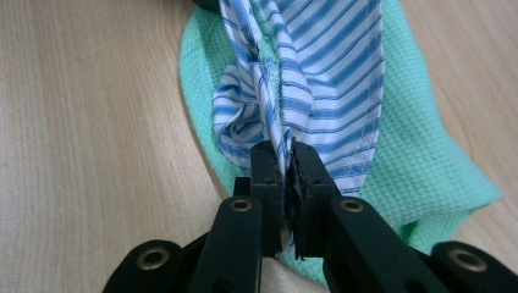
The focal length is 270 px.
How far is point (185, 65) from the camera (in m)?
0.129
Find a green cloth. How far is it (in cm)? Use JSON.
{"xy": [426, 186], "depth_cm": 12.0}
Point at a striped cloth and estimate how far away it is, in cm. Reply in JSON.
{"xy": [299, 89], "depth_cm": 10.1}
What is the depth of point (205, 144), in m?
0.116
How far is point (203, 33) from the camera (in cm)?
13.6
